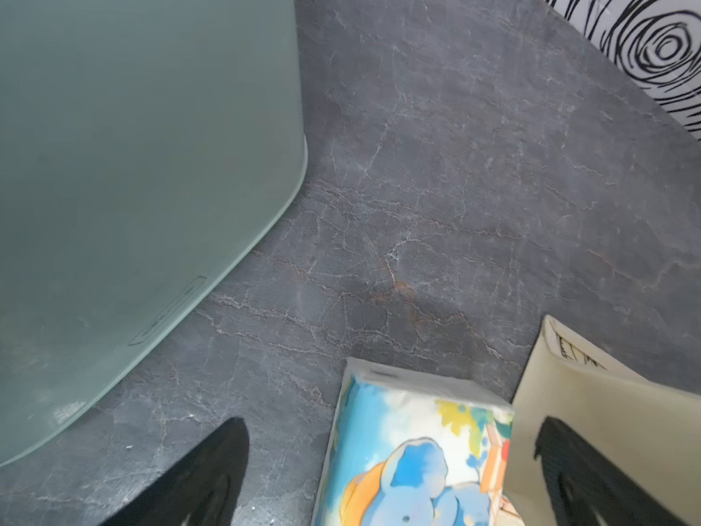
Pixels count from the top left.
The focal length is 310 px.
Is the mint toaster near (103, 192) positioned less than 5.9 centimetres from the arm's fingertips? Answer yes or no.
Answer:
No
